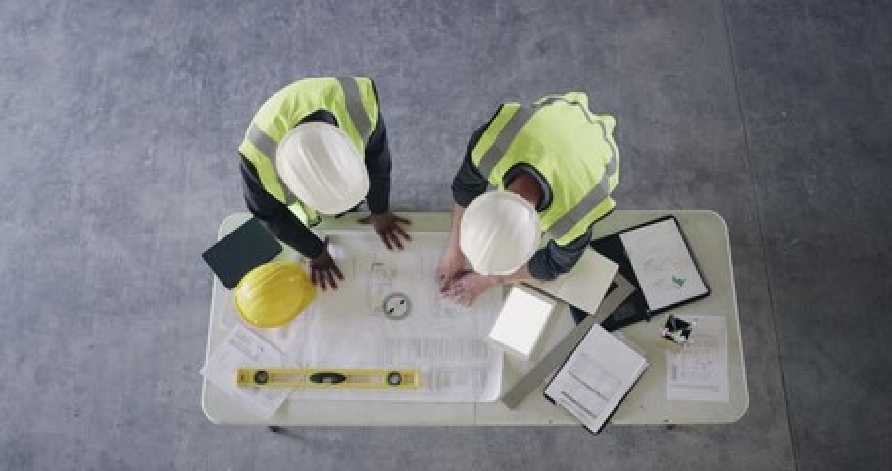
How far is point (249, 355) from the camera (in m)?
1.67
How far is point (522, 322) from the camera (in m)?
1.71
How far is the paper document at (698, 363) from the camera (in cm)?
168.6
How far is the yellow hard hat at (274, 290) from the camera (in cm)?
167.2
